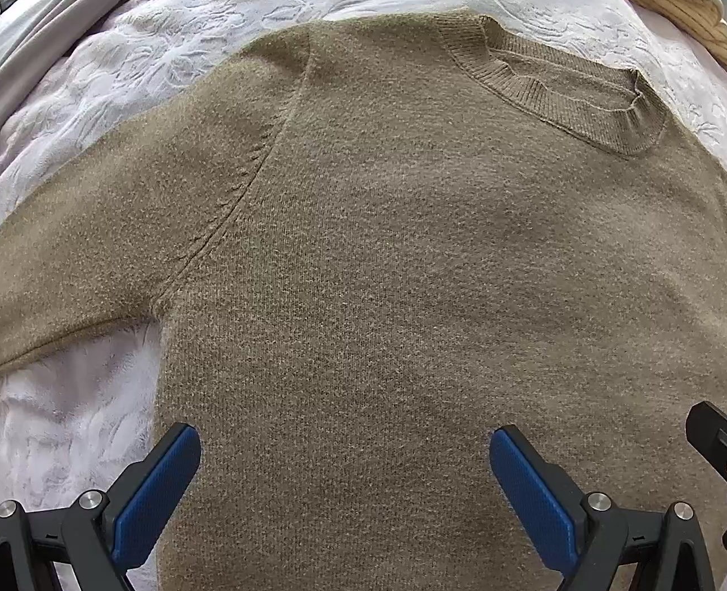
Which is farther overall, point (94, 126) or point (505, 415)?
point (94, 126)

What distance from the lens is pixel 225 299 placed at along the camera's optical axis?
202 mm

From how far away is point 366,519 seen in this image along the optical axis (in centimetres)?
16.9

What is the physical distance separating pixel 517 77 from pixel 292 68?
19.6 centimetres

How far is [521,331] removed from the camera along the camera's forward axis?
19.8cm

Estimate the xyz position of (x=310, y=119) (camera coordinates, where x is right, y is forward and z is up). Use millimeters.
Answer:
(-37, 233, 132)

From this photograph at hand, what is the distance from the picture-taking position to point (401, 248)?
0.210 m

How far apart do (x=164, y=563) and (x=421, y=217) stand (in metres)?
0.285

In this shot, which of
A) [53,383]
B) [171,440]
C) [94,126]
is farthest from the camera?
[94,126]

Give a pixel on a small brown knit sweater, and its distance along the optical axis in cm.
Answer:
[396, 280], 20.5 cm

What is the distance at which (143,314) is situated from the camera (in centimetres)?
20.7

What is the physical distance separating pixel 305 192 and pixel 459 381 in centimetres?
15.1

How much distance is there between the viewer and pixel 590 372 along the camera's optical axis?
0.615 ft

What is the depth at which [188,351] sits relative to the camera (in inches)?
7.55

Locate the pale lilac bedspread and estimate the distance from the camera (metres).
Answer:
(59, 438), 0.189 metres

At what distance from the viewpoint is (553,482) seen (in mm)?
74

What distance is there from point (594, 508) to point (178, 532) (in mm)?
221

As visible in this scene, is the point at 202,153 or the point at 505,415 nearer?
the point at 505,415

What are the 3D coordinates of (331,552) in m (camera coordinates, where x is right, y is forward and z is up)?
(-0.016, 0.162, -0.149)
